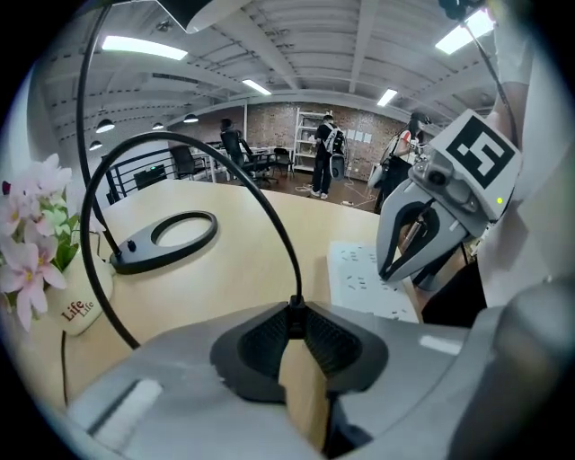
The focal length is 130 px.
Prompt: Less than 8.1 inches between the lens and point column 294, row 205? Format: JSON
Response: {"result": false}

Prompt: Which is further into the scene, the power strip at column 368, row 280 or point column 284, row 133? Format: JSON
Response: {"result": "point column 284, row 133"}

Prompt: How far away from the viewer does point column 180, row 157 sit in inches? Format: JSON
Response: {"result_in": 76.7}

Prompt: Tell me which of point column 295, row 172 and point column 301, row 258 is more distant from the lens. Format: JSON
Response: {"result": "point column 295, row 172"}

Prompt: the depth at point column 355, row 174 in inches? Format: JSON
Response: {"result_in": 155.6}

